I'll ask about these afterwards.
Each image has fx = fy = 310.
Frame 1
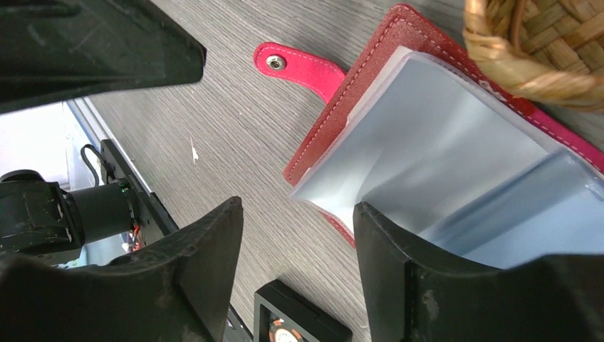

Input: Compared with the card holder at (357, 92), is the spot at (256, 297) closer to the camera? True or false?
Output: False
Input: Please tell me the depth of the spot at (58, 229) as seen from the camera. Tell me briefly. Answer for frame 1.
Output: It's 30.0 centimeters away.
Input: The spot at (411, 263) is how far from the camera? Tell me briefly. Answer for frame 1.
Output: Estimated at 7.4 centimeters.
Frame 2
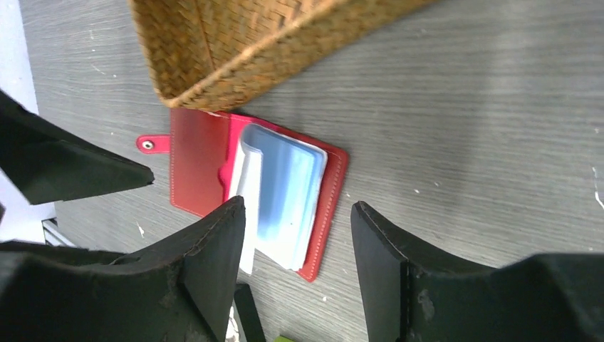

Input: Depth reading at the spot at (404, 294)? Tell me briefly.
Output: It's 7.3 centimeters away.
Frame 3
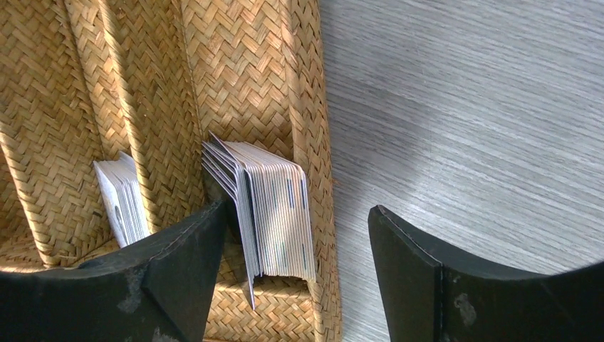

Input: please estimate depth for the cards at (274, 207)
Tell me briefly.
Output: About 13.6 centimeters from the camera.
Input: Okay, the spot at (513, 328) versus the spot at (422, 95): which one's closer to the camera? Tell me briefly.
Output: The spot at (513, 328), by the look of it.
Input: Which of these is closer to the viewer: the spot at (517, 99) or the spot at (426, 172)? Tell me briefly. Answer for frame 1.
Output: Pretty sure it's the spot at (517, 99).
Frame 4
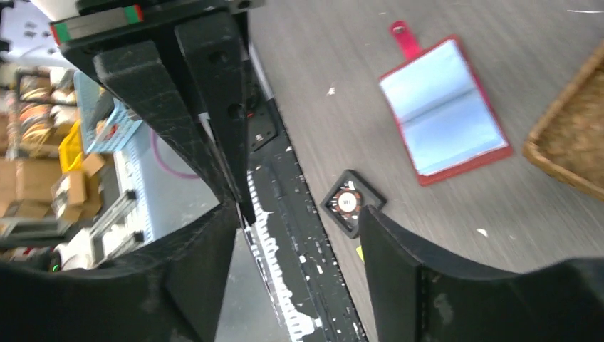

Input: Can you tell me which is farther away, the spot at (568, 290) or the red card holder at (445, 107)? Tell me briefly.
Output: My answer is the red card holder at (445, 107).
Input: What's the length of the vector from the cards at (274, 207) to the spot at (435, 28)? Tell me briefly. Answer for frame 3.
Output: That's roughly 12.4 centimeters.
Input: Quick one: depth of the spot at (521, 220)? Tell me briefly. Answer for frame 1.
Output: Its depth is about 11.2 centimeters.
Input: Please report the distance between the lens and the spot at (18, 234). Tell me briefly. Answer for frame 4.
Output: Estimated at 313.4 centimeters.
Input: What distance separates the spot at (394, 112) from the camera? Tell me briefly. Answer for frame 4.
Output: Around 39.6 centimeters.
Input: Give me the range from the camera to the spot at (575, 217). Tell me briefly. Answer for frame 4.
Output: The camera is 29.5 centimeters from the spot at (575, 217).
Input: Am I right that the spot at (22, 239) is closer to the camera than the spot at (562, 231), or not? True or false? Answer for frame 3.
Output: False
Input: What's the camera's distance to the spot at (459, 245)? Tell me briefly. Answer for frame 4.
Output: The depth is 35.5 centimeters.
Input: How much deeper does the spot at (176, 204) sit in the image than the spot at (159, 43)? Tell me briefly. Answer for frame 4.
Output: Roughly 58.9 centimeters farther from the camera.
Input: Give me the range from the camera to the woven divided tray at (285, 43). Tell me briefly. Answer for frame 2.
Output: That's 14.8 centimeters.
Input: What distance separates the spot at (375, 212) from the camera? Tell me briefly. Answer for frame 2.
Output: Looks like 12.3 centimeters.
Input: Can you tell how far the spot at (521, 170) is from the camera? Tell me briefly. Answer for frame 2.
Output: Its depth is about 14.7 centimeters.
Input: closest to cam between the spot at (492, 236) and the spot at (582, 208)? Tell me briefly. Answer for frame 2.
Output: The spot at (582, 208), it seems.
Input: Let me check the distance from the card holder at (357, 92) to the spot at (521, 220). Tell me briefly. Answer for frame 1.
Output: Approximately 7.7 centimeters.
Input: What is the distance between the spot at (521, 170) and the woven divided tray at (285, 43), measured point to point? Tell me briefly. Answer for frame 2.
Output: roughly 13.0 centimeters
